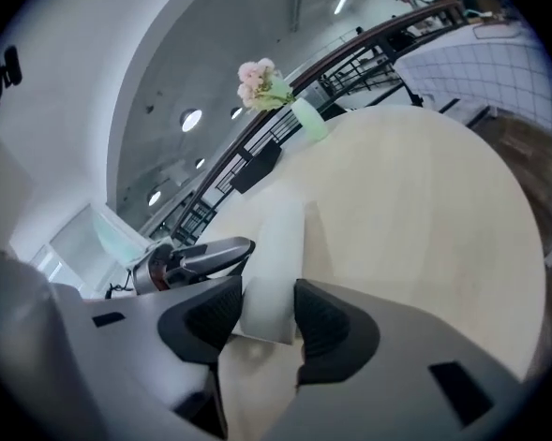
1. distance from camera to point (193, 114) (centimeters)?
194.4cm
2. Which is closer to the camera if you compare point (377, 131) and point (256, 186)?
Point (377, 131)
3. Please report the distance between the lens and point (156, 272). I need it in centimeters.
12.1cm
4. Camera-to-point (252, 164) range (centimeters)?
50.9cm
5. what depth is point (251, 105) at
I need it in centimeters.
33.6cm
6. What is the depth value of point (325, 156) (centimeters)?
27.2cm
